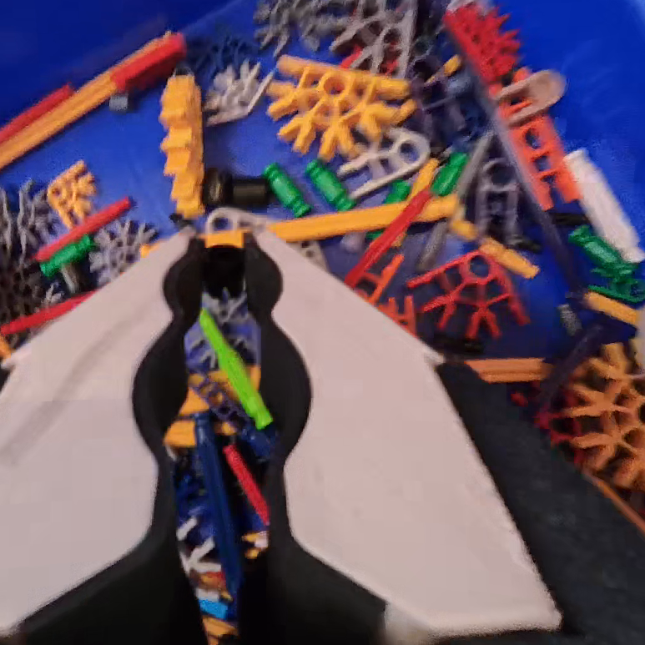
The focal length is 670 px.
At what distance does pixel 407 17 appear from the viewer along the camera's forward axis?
0.600 ft

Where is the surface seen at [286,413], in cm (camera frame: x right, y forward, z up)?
(-0.7, 10.7, -1.4)

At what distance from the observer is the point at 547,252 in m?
0.192

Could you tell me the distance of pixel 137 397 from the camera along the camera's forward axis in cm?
8.8

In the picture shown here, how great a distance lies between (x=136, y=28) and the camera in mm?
185

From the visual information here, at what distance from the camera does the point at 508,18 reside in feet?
0.614

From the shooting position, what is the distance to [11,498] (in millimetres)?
72

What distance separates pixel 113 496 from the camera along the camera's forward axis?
0.241 feet

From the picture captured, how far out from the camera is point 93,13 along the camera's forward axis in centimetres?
16.9

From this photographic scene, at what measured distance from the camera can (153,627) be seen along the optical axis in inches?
2.92

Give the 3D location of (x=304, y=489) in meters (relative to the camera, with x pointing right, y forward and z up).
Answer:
(-0.003, 0.077, -0.019)
